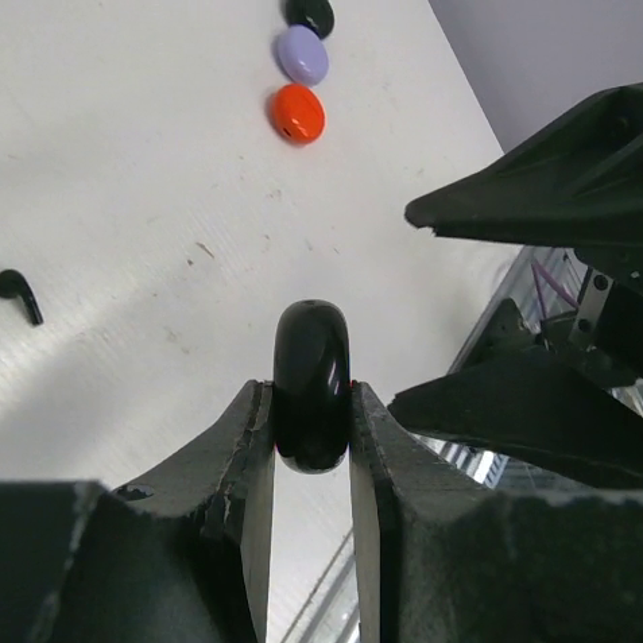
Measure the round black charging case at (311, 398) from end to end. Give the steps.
Physical size ≈ 4.6 cm
Opposite edges: (311, 299), (311, 473)
Size in pixels = 473 - 299 = 174 px
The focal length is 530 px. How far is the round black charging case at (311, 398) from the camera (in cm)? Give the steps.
Distance = focal length * physical size / size in pixels = 530 * 4.6 / 174 = 14.0 cm
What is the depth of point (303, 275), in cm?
42.1
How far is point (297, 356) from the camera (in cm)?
13.1
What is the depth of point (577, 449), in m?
0.170
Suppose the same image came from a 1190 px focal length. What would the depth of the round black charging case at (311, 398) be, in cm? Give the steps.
Distance = focal length * physical size / size in pixels = 1190 * 4.6 / 174 = 31.5 cm
